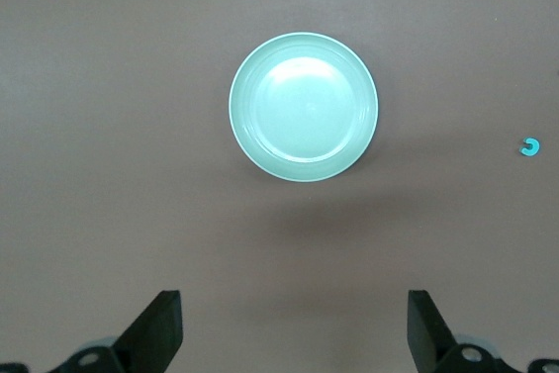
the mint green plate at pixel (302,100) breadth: 19.5 cm
